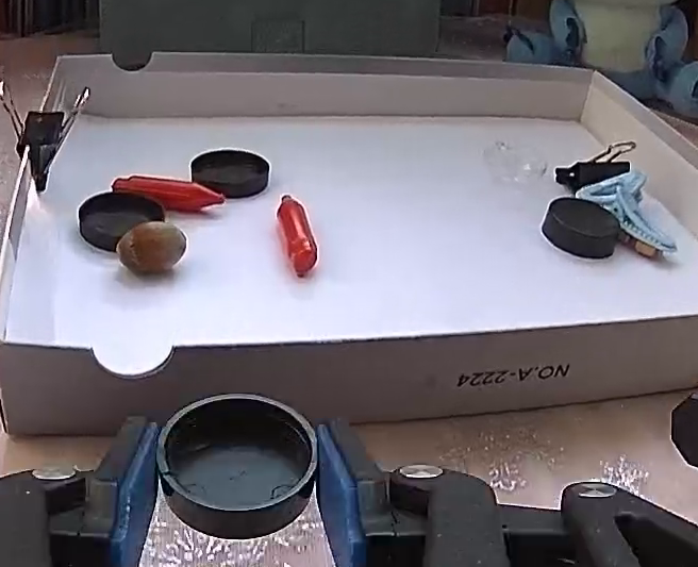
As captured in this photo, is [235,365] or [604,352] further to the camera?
[604,352]

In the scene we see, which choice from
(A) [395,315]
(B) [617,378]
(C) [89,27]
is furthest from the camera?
(C) [89,27]

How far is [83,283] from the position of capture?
0.866 ft

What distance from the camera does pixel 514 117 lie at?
1.444 feet

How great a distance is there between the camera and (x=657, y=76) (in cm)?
48.6

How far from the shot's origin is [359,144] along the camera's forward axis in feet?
1.27

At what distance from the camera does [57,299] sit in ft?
0.83

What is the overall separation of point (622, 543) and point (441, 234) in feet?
0.81

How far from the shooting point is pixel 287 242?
0.29m

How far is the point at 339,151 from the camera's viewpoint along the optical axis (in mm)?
378

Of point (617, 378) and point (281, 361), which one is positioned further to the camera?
point (617, 378)

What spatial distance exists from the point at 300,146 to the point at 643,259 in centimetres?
16.8

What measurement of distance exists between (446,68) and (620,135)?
0.340 feet

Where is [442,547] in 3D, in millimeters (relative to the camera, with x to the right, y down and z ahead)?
(11, 30, 86)

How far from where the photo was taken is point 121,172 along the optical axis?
33.2cm

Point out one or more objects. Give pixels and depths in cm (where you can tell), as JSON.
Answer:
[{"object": "black cap", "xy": [237, 462]}, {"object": "white cardboard tray", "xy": [461, 389], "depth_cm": 23.1}, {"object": "pale blue clip", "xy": [631, 212], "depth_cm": 33.6}, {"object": "black binder clip", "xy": [594, 166], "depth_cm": 36.6}]

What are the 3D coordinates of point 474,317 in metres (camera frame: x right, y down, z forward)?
(0.045, 0.012, 0.283)

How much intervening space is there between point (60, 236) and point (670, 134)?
11.60 inches
